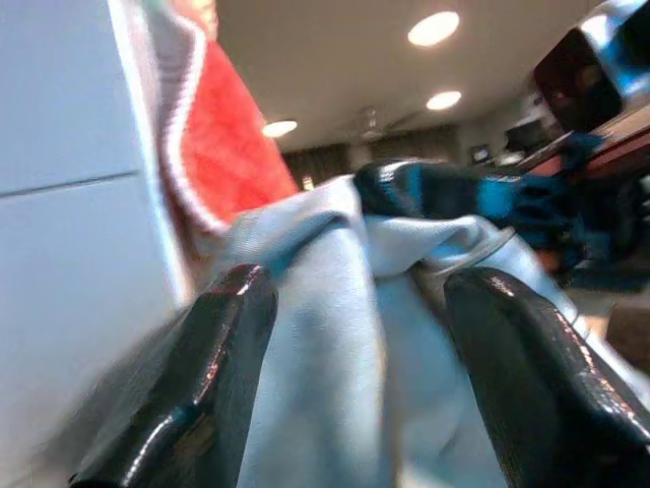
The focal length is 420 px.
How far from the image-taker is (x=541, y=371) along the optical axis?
2.54 inches

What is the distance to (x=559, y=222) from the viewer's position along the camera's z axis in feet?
0.506

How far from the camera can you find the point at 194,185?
0.312m

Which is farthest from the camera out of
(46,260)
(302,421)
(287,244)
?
(46,260)

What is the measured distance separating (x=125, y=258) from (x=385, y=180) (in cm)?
21.4

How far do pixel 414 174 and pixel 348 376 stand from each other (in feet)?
0.253

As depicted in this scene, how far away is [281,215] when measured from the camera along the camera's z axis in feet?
0.457

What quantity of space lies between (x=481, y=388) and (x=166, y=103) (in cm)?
32.0

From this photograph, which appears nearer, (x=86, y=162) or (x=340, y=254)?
(x=340, y=254)

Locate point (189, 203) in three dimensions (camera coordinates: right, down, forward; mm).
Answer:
(-101, -30, 303)

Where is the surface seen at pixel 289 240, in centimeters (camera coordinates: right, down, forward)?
(-1.2, -0.1, 12.9)

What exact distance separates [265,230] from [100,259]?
0.193 meters

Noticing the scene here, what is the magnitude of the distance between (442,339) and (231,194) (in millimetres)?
262

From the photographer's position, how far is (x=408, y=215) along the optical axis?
0.460ft

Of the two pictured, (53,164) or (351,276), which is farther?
(53,164)

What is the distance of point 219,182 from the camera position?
344 mm

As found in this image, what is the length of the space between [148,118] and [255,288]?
26.9cm

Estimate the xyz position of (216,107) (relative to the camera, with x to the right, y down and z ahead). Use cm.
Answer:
(-9.9, -12.2, 36.7)

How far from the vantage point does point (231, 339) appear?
0.068 meters

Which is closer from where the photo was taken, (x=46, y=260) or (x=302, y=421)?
(x=302, y=421)

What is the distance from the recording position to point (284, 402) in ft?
0.327

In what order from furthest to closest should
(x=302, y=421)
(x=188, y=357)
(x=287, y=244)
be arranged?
(x=287, y=244) → (x=302, y=421) → (x=188, y=357)

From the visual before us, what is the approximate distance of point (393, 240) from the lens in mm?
132
